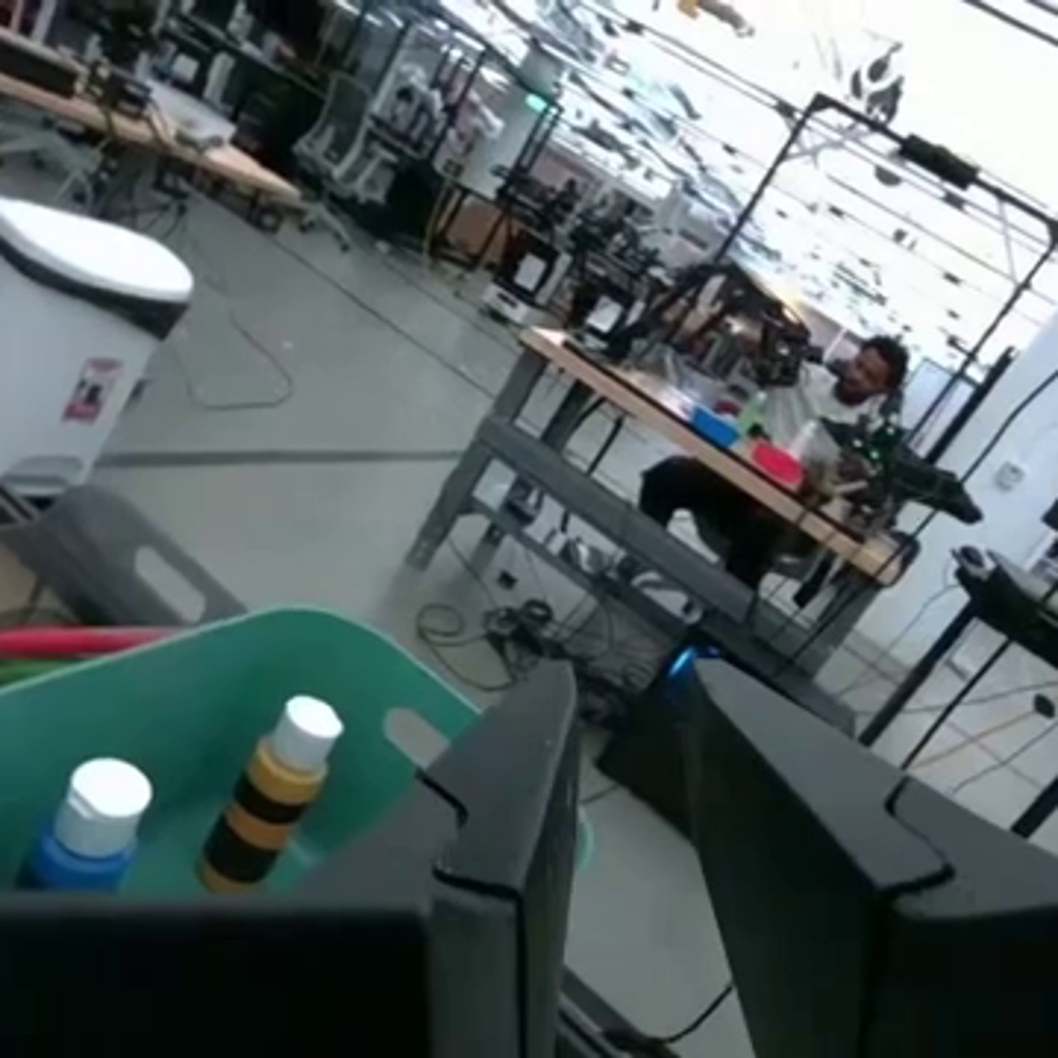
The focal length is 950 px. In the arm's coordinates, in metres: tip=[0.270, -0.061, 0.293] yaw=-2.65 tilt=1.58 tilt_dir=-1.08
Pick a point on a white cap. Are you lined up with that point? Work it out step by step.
White cap: at (107, 794)
Spot straight below the gripper: below the image
Error right in the image ≈ -0.076 m
Error up in the image ≈ 0.177 m
Image right, in the arm's axes = (cos(yaw), sin(yaw)) = (cos(-2.65), sin(-2.65)) = (-0.882, -0.472)
Image up, in the arm's axes = (-sin(yaw), cos(yaw)) = (0.472, -0.882)
Move = error right · image right + error up · image up = -0.076 · (-0.882, -0.472) + 0.177 · (0.472, -0.882) = (0.151, -0.120) m
Goal = tip + move = (0.270, -0.061) + (0.151, -0.120) = (0.421, -0.181) m
Distance to move = √(0.151² + (-0.120)²) = 0.193 m
Lined up (within 0.02 m)? 0.193 ≥ 0.02, so no
